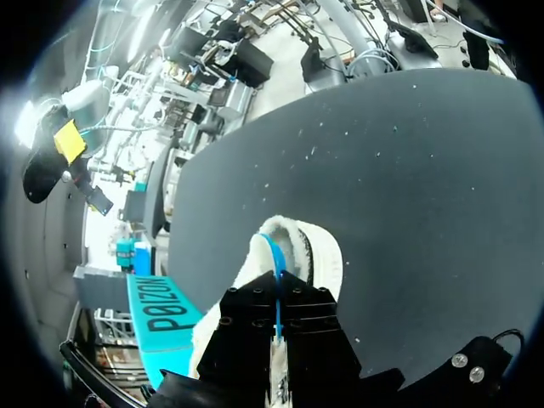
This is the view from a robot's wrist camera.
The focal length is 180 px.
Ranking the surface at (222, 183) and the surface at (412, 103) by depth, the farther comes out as the surface at (222, 183).
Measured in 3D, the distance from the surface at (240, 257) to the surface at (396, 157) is 22.9 centimeters.
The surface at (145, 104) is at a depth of 117.3 centimeters.
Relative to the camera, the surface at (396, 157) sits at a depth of 13.0 centimeters.
